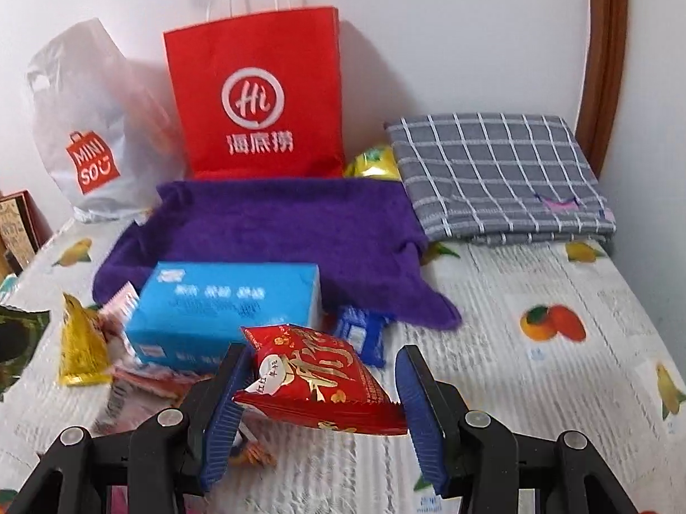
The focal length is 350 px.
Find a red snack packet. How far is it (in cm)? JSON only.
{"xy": [312, 382], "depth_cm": 9.5}
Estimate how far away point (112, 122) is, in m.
0.39
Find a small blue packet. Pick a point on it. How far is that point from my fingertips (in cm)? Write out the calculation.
Where the fingertips would meet: at (327, 359), depth ≈ 12.9 cm
Small blue packet: at (359, 326), depth ≈ 28.5 cm
Forward = object depth − fingertip depth = 28.5 − 12.9 = 15.6 cm
Right of the fingertips ≈ 2.8 cm
Down from the fingertips ≈ 1.6 cm
Distance = √(forward² + right² + down²) = √(15.6² + 2.8² + 1.6²) = 15.9 cm
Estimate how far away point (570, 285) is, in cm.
33.0
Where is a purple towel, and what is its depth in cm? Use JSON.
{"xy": [359, 228], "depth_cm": 42.5}
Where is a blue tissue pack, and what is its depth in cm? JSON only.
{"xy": [194, 309], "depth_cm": 25.5}
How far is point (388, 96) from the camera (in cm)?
50.4
